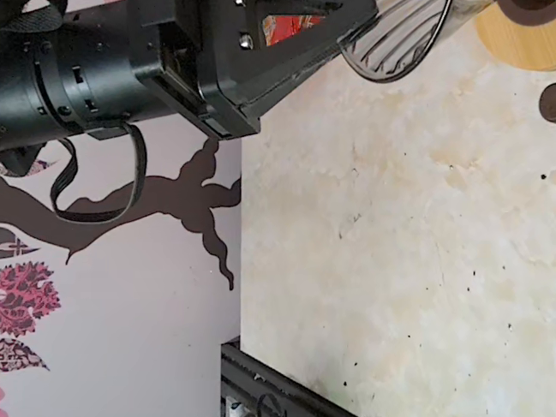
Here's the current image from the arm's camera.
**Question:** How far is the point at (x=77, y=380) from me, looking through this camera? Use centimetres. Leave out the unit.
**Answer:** 84

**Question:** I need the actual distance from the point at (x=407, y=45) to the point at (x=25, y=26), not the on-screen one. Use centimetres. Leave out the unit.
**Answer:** 18

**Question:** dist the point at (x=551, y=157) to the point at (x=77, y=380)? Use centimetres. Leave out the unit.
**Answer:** 69

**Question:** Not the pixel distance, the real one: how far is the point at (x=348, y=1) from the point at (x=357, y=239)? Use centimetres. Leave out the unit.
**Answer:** 36

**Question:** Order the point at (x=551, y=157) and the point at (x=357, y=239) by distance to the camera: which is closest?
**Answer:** point at (x=551, y=157)

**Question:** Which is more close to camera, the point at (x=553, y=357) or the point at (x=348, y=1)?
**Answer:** point at (x=348, y=1)

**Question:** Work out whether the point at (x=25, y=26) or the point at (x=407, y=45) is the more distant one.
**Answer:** point at (x=25, y=26)

